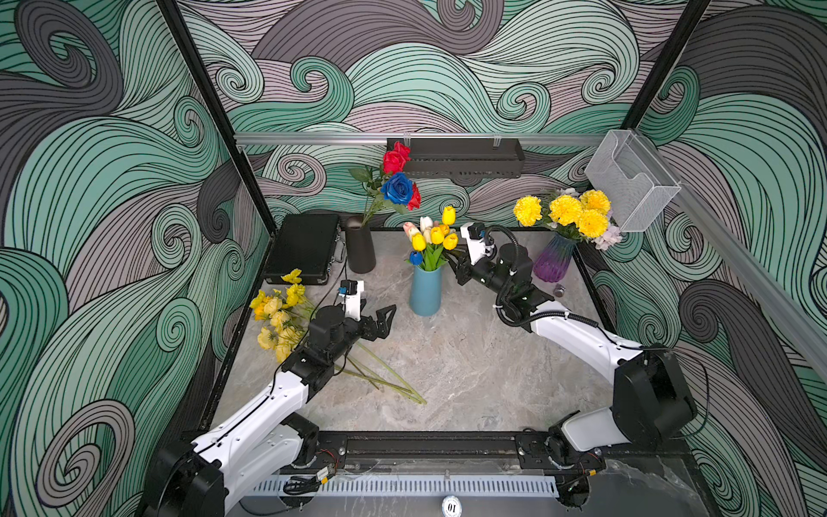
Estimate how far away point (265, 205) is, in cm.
117.6
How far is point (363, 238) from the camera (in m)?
0.98
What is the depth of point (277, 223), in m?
1.26
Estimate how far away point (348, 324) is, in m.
0.62
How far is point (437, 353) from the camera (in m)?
0.92
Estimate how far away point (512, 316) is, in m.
0.63
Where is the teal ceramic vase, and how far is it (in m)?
(426, 284), 0.873 m
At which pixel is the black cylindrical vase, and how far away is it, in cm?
(359, 235), 98.0 cm
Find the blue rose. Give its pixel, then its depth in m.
(398, 189), 0.704 m
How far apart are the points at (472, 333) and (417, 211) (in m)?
0.51
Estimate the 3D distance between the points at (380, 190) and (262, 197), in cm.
64.3
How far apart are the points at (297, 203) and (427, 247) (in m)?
0.65
